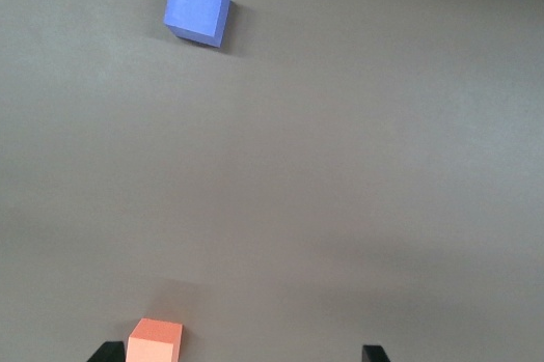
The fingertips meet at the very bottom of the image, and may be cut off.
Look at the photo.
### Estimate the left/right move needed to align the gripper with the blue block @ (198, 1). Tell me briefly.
2.8 inches to the left, more or less.

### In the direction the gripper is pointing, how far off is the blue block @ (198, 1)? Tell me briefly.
Around 12.6 inches forward.

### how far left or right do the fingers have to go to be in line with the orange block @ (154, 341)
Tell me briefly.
5.7 inches to the left or so.

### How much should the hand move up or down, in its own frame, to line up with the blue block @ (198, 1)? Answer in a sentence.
Go 10.1 inches up.

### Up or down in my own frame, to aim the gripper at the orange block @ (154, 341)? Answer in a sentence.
Move down.

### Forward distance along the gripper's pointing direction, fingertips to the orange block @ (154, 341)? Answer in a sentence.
It's 13.9 inches.

